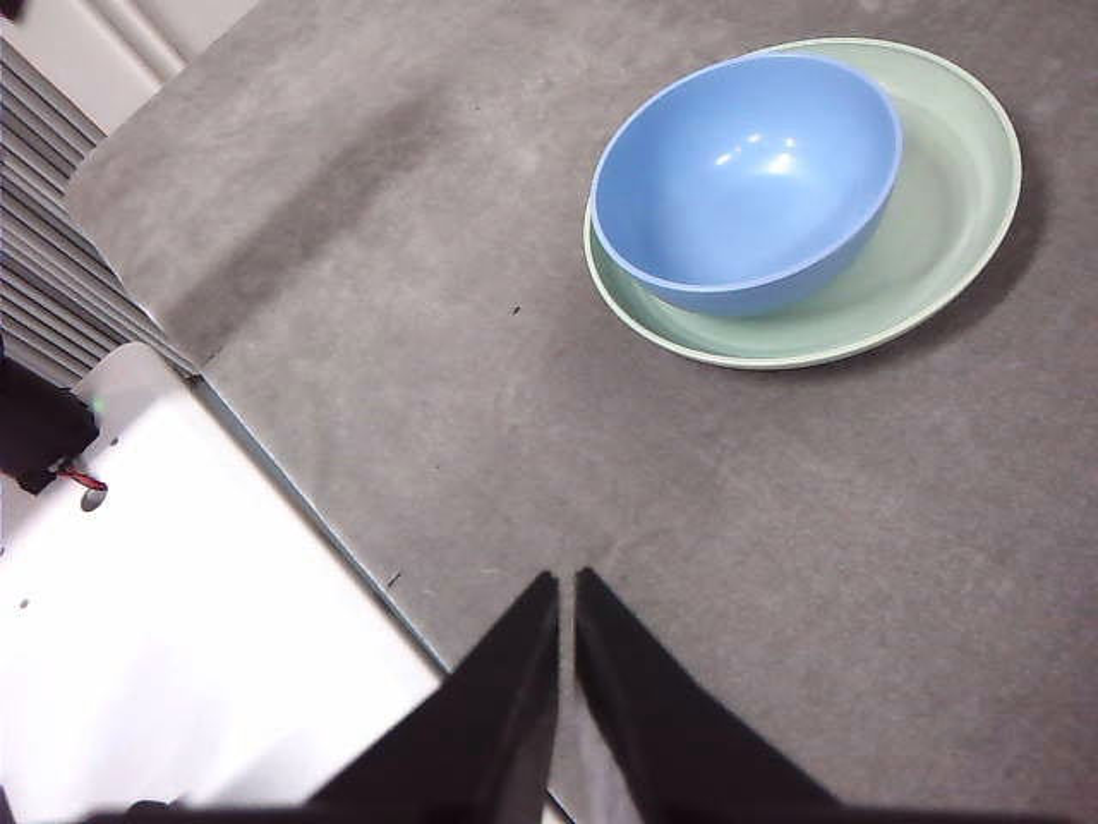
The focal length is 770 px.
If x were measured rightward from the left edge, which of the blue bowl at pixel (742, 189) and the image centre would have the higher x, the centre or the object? the object
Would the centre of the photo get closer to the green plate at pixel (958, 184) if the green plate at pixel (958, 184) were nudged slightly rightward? no
